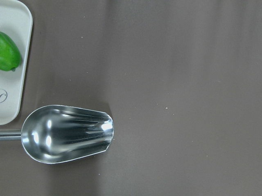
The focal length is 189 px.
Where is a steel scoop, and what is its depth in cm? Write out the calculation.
Location: (67, 133)
Endpoints: (56, 105), (56, 162)
Size in the image = 162 - 105 = 57 px
Physical size ≈ 9.8 cm
Distance = focal length × physical size / size in the image = 189 × 9.8 / 57 = 32.5 cm
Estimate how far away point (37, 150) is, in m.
0.31
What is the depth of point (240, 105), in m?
0.36
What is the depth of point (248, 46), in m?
0.35
